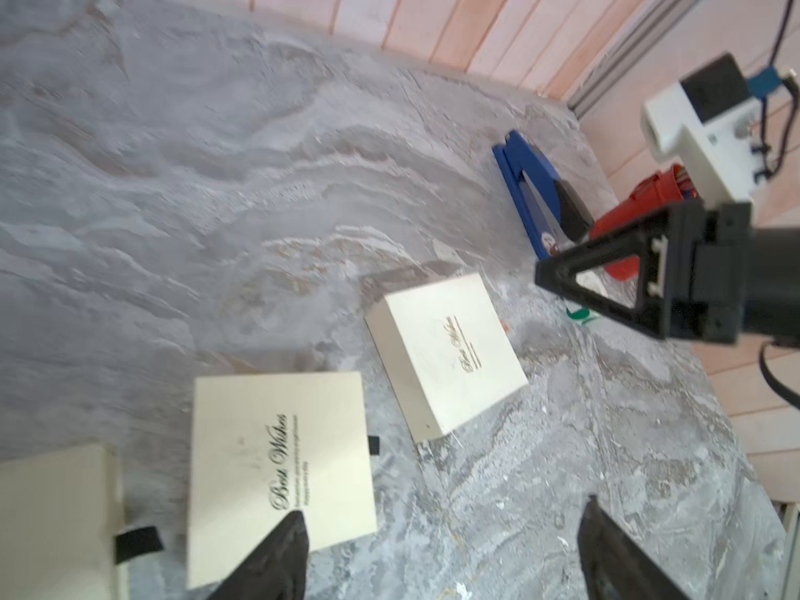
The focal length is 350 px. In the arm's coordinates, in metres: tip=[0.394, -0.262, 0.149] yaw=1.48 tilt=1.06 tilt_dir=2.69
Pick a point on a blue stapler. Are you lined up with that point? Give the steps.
Blue stapler: at (552, 210)
Where the gripper would land if it went straight down: (334, 519)
Offset right in the picture ≈ 0.194 m
Offset up in the picture ≈ 0.274 m
Picture right, in the arm's axes = (cos(yaw), sin(yaw)) = (cos(1.48), sin(1.48)) = (0.091, 0.996)
Picture up, in the arm's axes = (-sin(yaw), cos(yaw)) = (-0.996, 0.091)
Move = offset right × picture right + offset up × picture up = 0.194 × (0.091, 0.996) + 0.274 × (-0.996, 0.091) = (-0.255, 0.218) m
Target = tip + move = (0.394, -0.262) + (-0.255, 0.218) = (0.139, -0.044) m
Distance to move = √((-0.255)² + 0.218²) = 0.335 m
Lined up (within 0.02 m)? 0.335 ≥ 0.02, so no
